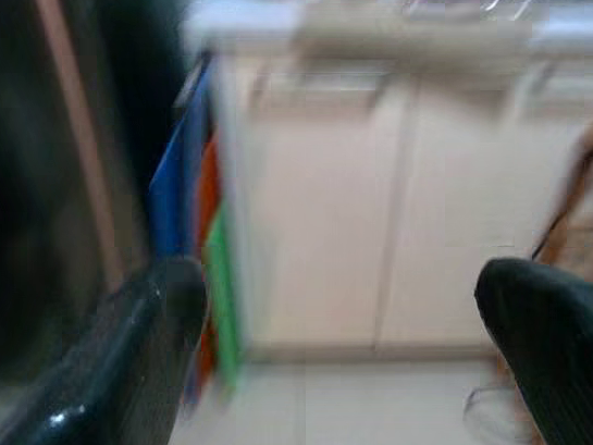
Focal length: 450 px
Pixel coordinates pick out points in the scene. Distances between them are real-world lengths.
- distance pixel (125,310) to pixel (242,335): 35.8 in.
- pixel (280,39) camera range: 24.4 in.
- measured depth of pixel (230,204): 30.5 in.
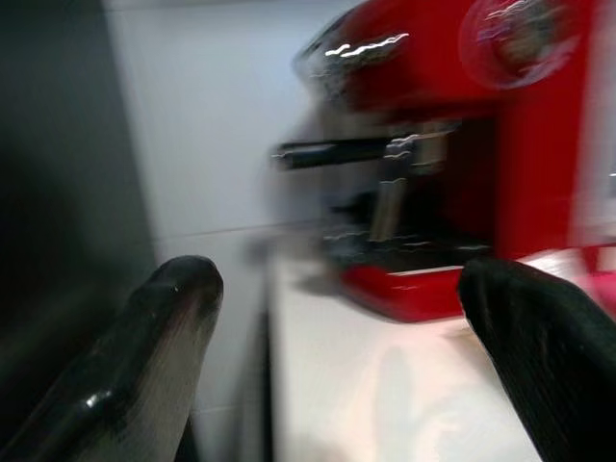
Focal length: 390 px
- distance pixel (449,332) to pixel (166,179): 15.2 in.
- pixel (357,285) camera range: 14.4 in.
- measured depth of pixel (317,297): 16.0 in.
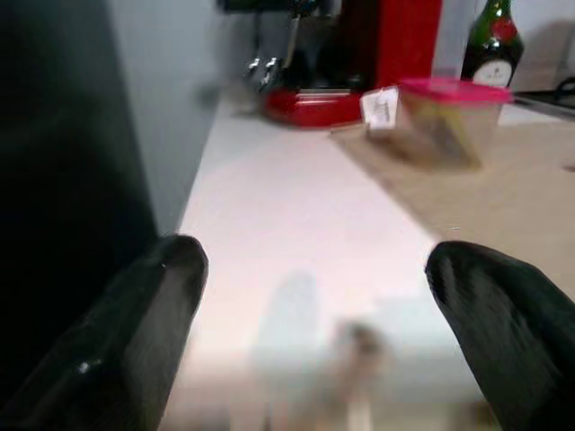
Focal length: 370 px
- distance pixel (529,244) to pixel (345,153): 7.8 in.
- pixel (280,189) camera range: 11.1 in.
- measured depth of pixel (444,102): 11.1 in.
